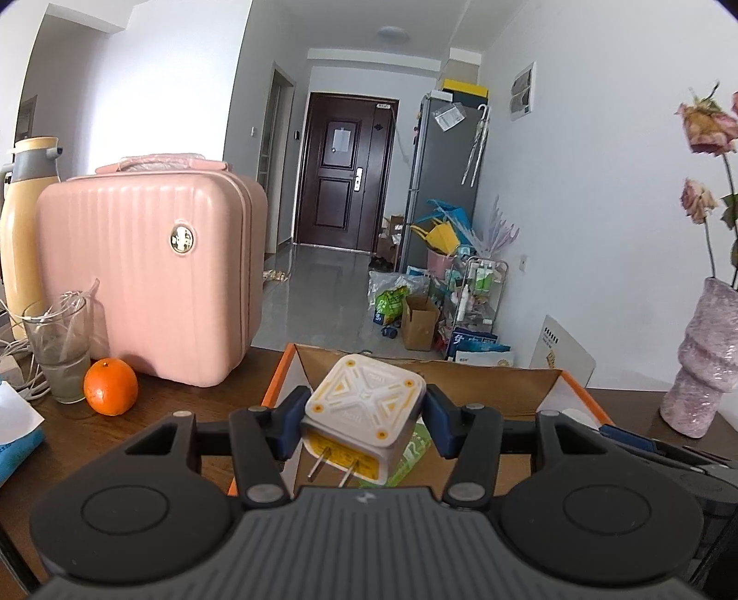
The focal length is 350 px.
Query: Length of the straight line joining the point at (401, 417) and the open cardboard box at (498, 383)? Roughly is fine.
Result: About 30 cm.
Query: Compute the depth of the point at (503, 124) in camera coordinates. Roughly is fine.
Result: About 209 cm.
Query: Depth of the pink suitcase at (147, 281) from the viewer? Roughly is fine.
Result: About 30 cm.
Query: Report the depth value at the point at (296, 119). Roughly is fine.
Result: About 374 cm.
Query: I'm wondering how far the pink suitcase at (147, 281) is from the point at (235, 419). Roughly is fine.
Result: About 28 cm.
Query: Distance from the point at (461, 373) to the point at (296, 119)? Roughly is fine.
Result: About 425 cm.
Query: How far is the open cardboard box at (498, 383) from where the picture was taken? Roughly is fine.
Result: About 38 cm.
